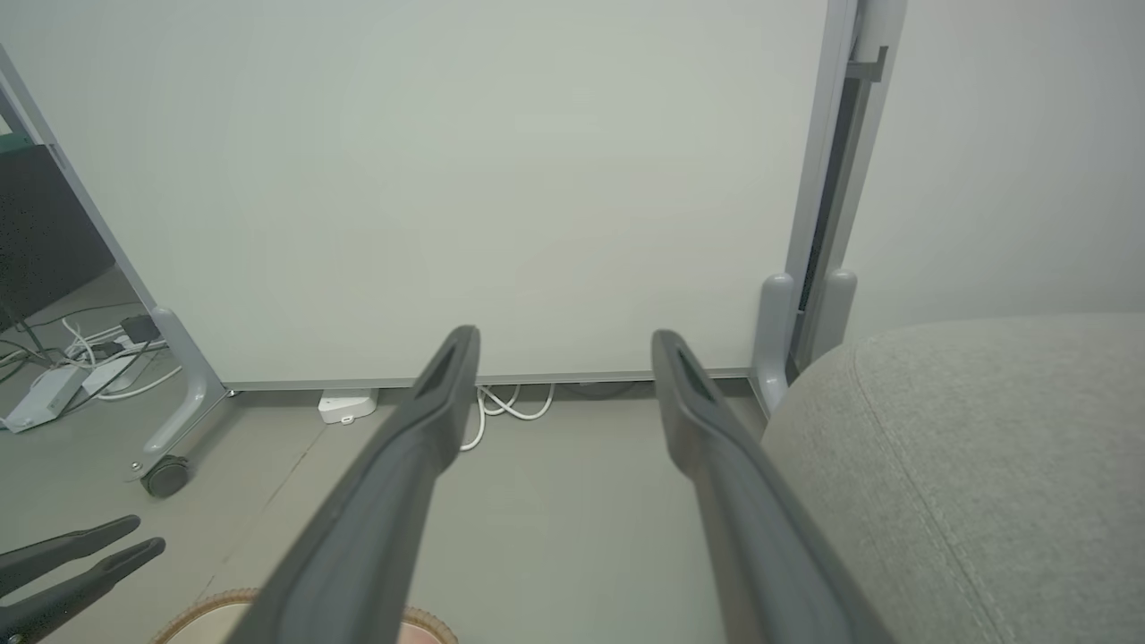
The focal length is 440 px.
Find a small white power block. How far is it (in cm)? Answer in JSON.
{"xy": [348, 407], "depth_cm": 77.5}
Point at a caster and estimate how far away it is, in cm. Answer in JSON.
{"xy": [166, 475], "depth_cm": 66.7}
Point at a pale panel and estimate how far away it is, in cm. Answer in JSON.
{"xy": [447, 180], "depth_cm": 54.2}
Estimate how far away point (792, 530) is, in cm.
6.1
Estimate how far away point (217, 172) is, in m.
0.556
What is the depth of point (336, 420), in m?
0.780
